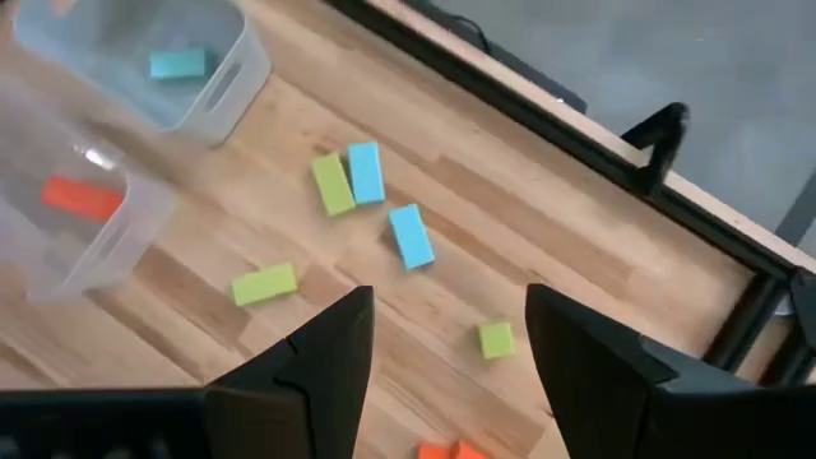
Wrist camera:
**Question:** Reading this image like a line of English text, which would you reach first, the longer green block at (264, 283) or the small green cube at (496, 337)?
**Answer:** The longer green block

**Question:** From the camera's view, which way should the small green cube at (496, 337) not be slid if it is meant to get closer to the longer green block at (264, 283) sideways: right or left?
**Answer:** Right

